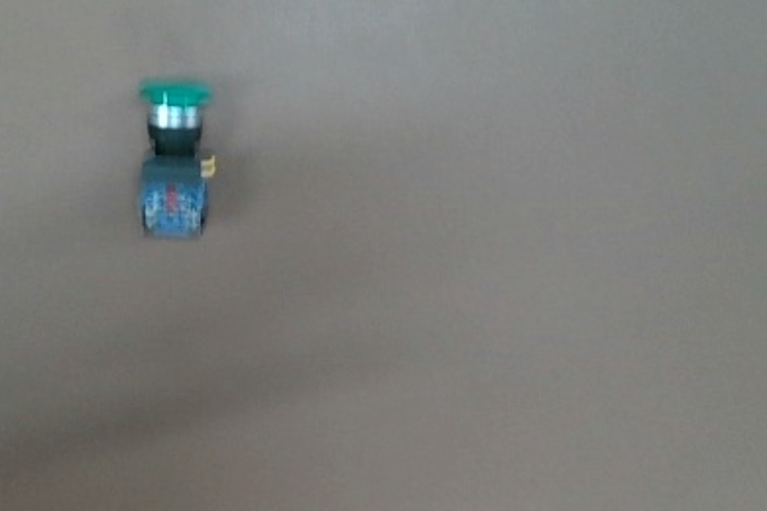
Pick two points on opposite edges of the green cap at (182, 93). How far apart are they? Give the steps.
Physical size ≈ 3.8 cm
Opposite edges: (140, 91), (209, 95)
Size in the image = √((209 − 140)² + (95 − 91)²) = 69 px
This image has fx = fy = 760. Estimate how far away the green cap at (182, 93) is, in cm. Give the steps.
Distance = focal length × physical size / size in the image = 760 × 3.8 / 69 = 41.9 cm
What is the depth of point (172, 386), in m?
0.479
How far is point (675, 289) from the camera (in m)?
0.461
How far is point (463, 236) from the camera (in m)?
0.448
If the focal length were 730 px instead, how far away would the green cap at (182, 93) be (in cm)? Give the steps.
Distance = focal length × physical size / size in the image = 730 × 3.8 / 69 = 40.2 cm
